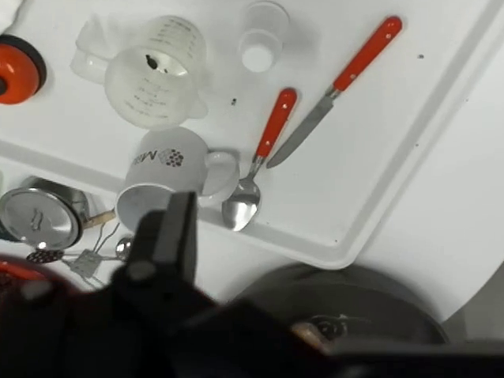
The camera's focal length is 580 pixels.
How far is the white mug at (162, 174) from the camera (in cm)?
63.8
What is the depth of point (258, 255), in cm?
75.0
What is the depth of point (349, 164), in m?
0.631
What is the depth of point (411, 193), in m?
0.649
